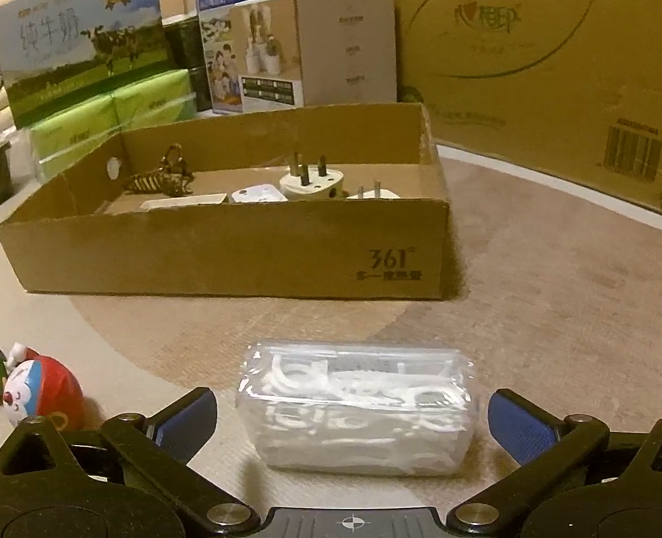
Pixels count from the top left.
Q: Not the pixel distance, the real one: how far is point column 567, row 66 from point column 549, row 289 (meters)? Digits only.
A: 0.225
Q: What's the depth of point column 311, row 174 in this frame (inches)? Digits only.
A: 14.2
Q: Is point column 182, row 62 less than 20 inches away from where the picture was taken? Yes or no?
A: No
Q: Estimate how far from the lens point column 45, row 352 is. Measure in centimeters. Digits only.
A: 23.7
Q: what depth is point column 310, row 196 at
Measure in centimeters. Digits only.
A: 33.3
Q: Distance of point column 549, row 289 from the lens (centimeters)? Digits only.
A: 24.7
